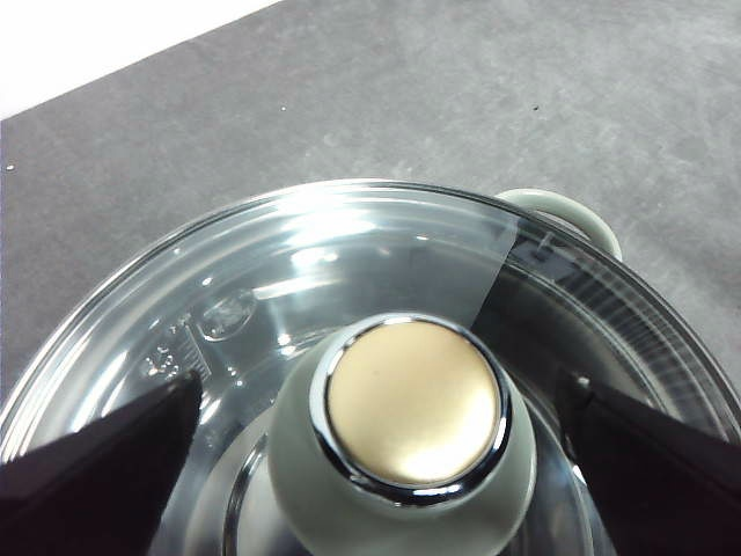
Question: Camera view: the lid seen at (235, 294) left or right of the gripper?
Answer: Left.

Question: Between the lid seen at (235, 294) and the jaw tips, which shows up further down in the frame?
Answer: The jaw tips.

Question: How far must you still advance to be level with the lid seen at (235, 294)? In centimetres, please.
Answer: 8.3cm.

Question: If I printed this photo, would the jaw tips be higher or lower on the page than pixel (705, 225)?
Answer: Lower.

